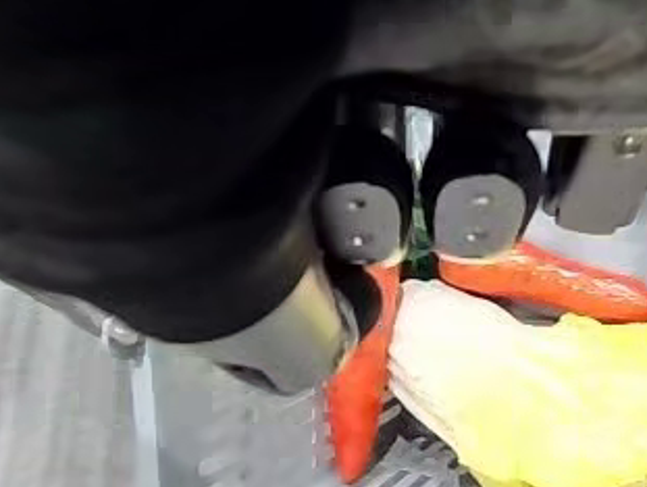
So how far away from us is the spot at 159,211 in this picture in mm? Looks like 67 mm.
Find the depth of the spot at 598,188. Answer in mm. It's about 100 mm away.
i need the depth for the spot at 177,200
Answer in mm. 66 mm, roughly.
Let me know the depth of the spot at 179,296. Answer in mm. Maybe 77 mm.
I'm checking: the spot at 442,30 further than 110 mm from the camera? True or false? False.
